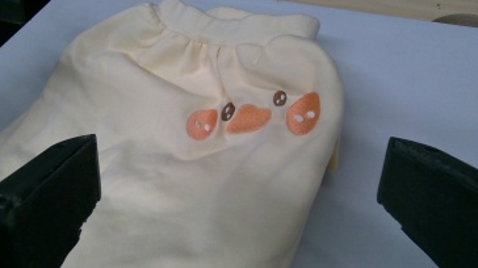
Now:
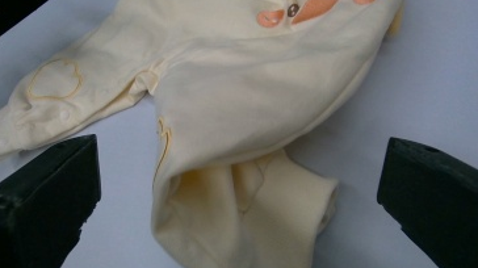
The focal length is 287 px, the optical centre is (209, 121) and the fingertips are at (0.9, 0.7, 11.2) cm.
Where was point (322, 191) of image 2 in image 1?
out of view
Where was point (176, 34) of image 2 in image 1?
[107, 131]
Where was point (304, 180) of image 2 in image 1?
out of view
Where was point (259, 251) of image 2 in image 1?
out of view
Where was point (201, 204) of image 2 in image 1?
out of view
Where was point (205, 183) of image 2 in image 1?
out of view
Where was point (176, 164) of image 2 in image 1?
out of view
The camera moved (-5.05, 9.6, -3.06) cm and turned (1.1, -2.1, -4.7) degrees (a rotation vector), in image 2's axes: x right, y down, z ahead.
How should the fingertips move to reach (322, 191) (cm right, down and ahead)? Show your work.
Match in image 1: out of view, so can't triangulate
Depth by eye ~ 14.5 cm
Right of the camera = (x - centre x) * depth / focal length = (322 - 209) * 14.5 / 287 = 5.7 cm
Down from the camera = (y - centre y) * depth / focal length = (191 - 121) * 14.5 / 287 = 3.5 cm
From the fingertips = (right, down, depth) - fingertips = (5.7, 3.5, 14.5) - (0.9, 0.7, 11.2) = (4.8, 2.8, 3.3) cm
Would the fingertips close on that exact spot? no
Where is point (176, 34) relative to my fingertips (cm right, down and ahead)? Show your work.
Match in image 1: (107, 131)
Lens distortion: small
Without the rotation = (107, 131) rotated by (-1.1, 2.1, 4.7) degrees = (118, 128)
Parallax in y = 128 - 34 = 94 px
Pixels from centre = 128 - 121 = 7 px
Depth = (focal length * move down - pixels from centre * move ahead) / parallax = (287 * 9.6 - 7 * (-3.06)) / 94 = (2755.2 - (-21.42)) / 94 = 2776.62 / 94 = 29.5 cm
Right of the camera = (x - centre x) * depth / focal length = (176 - 209) * 29.5 / 287 = -3.4 cm
Down from the camera = (y - centre y) * depth / focal length = (34 - 121) * 29.5 / 287 = -8.9 cm
From the fingertips = (right, down, depth) - fingertips = (-3.4, -8.9, 29.5) - (0.9, 0.7, 11.2) = (-4.3, -9.6, 18.3) cm
Would the fingertips close on that exact spot? no
